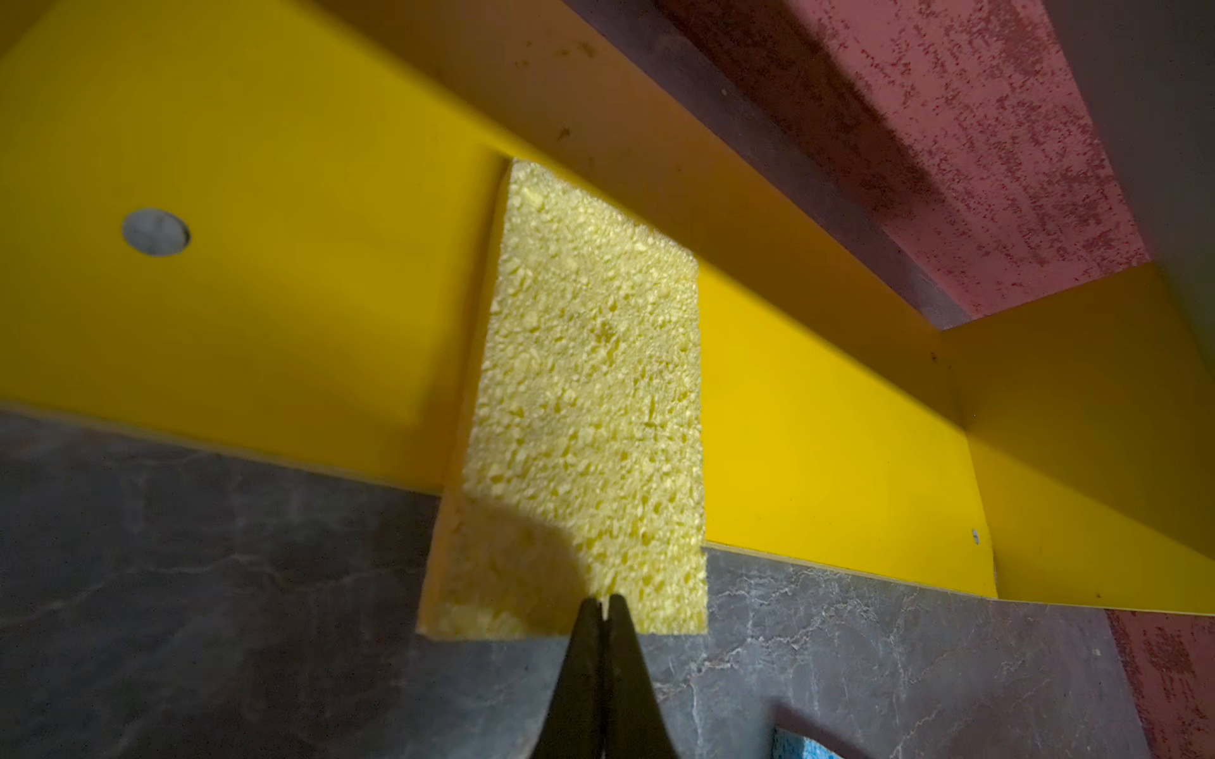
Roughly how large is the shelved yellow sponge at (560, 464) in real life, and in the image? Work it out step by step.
Real span: about 12.1 cm
Endpoints: (557, 176), (563, 635)
Span in the image = sqrt((563 - 557)^2 + (635 - 176)^2) = 459 px
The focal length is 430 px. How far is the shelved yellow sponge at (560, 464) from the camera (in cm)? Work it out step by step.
Depth = focal length * real span / span in the image = 430 * 12.1 / 459 = 11.3 cm
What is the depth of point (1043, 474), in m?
0.296
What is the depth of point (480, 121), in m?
0.140
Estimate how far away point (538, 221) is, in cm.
12.7
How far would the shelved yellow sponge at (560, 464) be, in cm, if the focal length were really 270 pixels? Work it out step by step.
Depth = focal length * real span / span in the image = 270 * 12.1 / 459 = 7.1 cm
